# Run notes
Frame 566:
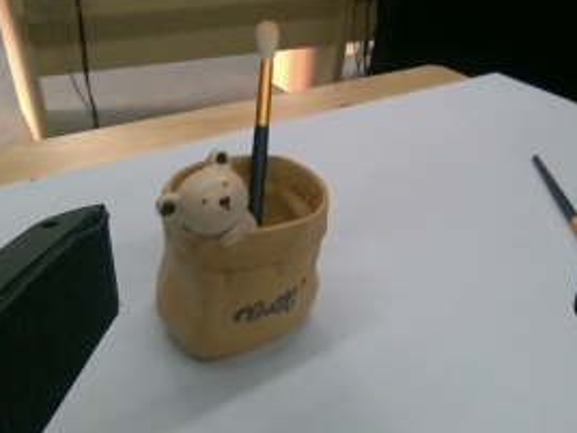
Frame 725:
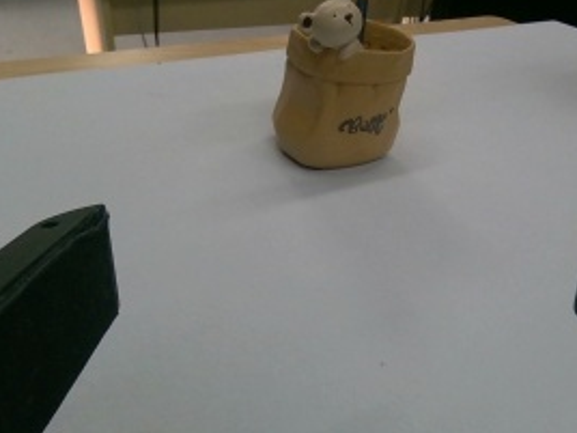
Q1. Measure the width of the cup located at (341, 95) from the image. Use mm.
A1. 73 mm.

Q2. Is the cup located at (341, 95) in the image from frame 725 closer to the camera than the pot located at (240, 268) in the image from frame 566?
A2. No.

